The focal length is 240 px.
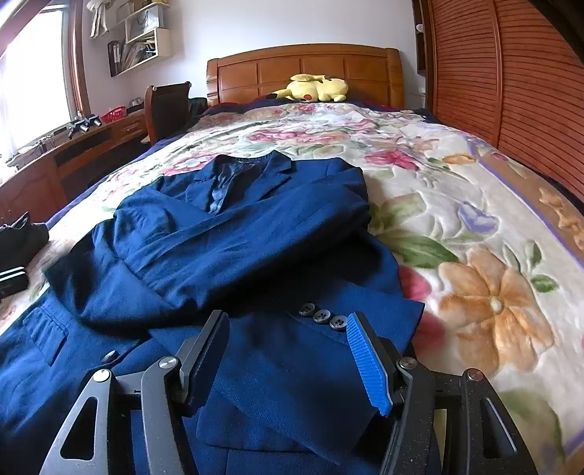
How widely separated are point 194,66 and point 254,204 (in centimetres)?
197.1

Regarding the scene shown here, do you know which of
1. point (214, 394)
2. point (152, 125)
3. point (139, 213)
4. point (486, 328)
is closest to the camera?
point (214, 394)

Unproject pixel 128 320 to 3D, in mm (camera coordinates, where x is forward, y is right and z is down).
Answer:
(155, -133, 65)

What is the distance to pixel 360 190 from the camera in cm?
30.5

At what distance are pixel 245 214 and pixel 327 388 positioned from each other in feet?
0.708

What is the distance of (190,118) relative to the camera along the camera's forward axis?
1.382m

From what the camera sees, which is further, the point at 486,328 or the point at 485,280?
the point at 485,280

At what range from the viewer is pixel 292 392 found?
0.117 meters

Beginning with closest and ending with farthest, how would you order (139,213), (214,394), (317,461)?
1. (317,461)
2. (214,394)
3. (139,213)

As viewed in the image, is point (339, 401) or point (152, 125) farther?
point (152, 125)

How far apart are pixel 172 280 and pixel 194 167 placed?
450mm

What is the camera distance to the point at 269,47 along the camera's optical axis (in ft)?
4.470

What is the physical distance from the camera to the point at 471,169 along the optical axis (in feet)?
1.345

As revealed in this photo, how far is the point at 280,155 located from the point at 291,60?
4.669ft

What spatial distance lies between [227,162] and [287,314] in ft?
1.370

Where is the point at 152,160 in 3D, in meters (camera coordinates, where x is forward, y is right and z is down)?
(0.775, -0.523, -0.302)

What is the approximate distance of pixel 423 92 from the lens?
1.401 m

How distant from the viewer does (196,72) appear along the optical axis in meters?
1.532

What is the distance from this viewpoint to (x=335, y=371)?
12.8 cm

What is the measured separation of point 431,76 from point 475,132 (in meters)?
0.569

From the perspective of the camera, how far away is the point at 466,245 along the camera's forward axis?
23.3 centimetres

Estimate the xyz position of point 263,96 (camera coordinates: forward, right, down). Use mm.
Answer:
(1458, -193, -977)

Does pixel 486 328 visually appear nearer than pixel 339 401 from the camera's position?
No
